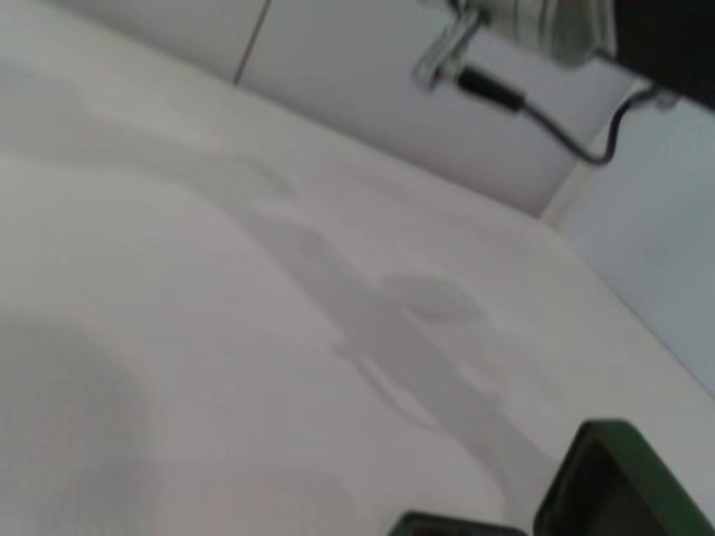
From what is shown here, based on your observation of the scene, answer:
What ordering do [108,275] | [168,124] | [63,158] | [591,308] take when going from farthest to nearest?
[591,308], [168,124], [63,158], [108,275]

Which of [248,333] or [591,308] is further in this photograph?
[591,308]

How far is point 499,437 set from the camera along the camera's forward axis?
13.47 inches

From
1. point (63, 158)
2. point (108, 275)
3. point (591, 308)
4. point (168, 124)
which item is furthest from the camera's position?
point (591, 308)

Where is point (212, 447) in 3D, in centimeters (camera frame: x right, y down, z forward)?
(-5.6, 6.5, 24.9)

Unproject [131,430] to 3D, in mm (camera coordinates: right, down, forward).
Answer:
(-81, 56, 237)

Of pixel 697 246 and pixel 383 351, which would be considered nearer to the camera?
pixel 383 351

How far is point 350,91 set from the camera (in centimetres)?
58.1

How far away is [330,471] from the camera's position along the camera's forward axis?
0.268 metres

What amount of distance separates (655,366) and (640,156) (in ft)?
0.721

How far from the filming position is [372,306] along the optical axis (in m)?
0.389

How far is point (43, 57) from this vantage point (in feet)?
1.428

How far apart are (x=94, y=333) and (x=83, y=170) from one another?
0.125m

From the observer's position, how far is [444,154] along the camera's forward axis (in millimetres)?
642

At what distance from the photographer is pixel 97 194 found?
34.3 centimetres

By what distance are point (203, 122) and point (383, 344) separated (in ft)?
0.737

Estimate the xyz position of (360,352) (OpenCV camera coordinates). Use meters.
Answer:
(-0.002, 0.042, 0.346)

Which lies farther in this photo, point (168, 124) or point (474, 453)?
point (168, 124)

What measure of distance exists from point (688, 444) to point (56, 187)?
40.1 cm

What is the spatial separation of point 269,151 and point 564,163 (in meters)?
0.333

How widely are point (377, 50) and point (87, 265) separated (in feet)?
1.149

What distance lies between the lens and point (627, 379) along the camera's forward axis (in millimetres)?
475

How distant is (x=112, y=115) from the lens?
41.9cm
